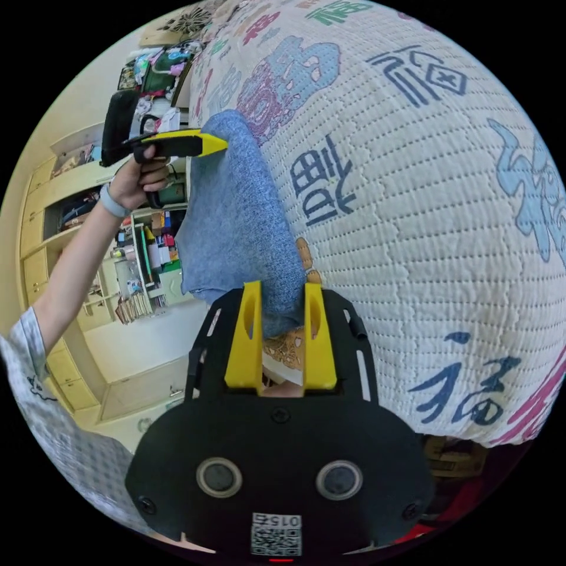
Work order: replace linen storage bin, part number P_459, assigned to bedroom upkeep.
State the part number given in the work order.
The part number is P_459.
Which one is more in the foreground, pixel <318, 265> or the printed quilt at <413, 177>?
The printed quilt at <413, 177> is closer.
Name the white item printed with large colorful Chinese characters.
A quilted bed cover.
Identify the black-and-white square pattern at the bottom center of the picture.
It is a QR code on a label.
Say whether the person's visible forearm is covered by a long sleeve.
No, it is bare.
